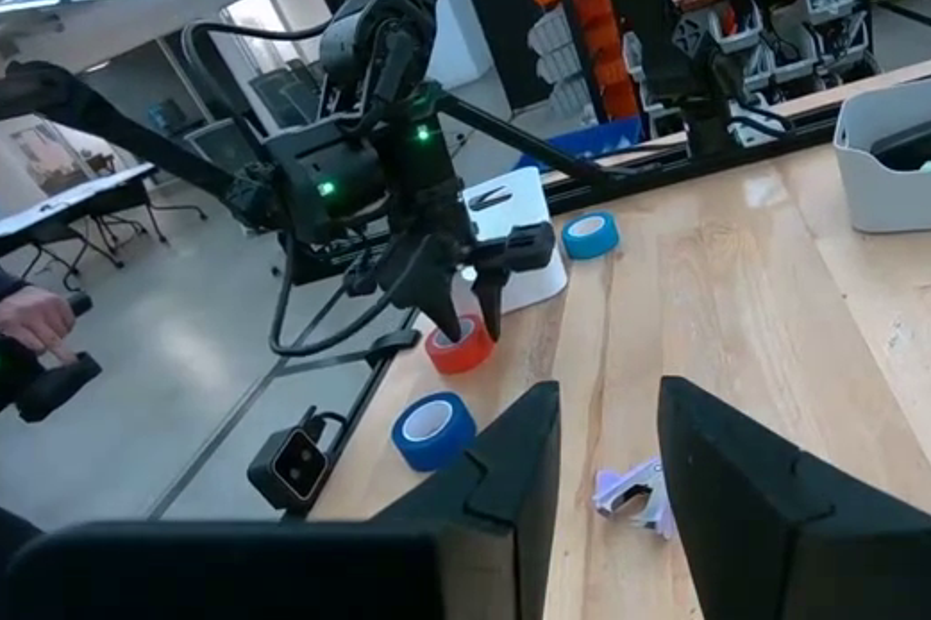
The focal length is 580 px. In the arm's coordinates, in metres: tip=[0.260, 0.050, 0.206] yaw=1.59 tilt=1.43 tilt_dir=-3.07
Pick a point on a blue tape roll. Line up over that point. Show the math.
Blue tape roll: pixel (435, 426)
Going straight down, the gripper lands: below the image
Gap right in the image ≈ -0.174 m
Gap up in the image ≈ 0.255 m
Image right, in the arm's axes = (cos(yaw), sin(yaw)) = (cos(1.59), sin(1.59)) = (-0.019, 1.000)
Image up, in the arm's axes = (-sin(yaw), cos(yaw)) = (-1.000, -0.019)
Move = gap right · image right + gap up · image up = -0.174 · (-0.019, 1.000) + 0.255 · (-1.000, -0.019) = (-0.252, -0.179) m
Target = tip + move = (0.260, 0.050) + (-0.252, -0.179) = (0.008, -0.129) m
Distance to move = √((-0.252)² + (-0.179)²) = 0.309 m
Already lined up (within 0.02 m)? 0.309 ≥ 0.02, so no
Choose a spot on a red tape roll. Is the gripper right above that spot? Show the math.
Red tape roll: pixel (454, 358)
Going straight down, the gripper lands: below the image
Gap right in the image ≈ -0.173 m
Gap up in the image ≈ 0.349 m
Image right, in the arm's axes = (cos(yaw), sin(yaw)) = (cos(1.59), sin(1.59)) = (-0.019, 1.000)
Image up, in the arm's axes = (-sin(yaw), cos(yaw)) = (-1.000, -0.019)
Move = gap right · image right + gap up · image up = -0.173 · (-0.019, 1.000) + 0.349 · (-1.000, -0.019) = (-0.346, -0.180) m
Target = tip + move = (0.260, 0.050) + (-0.346, -0.180) = (-0.086, -0.130) m
Distance to move = √((-0.346)² + (-0.180)²) = 0.390 m
Lined up (within 0.02 m)? 0.390 ≥ 0.02, so no
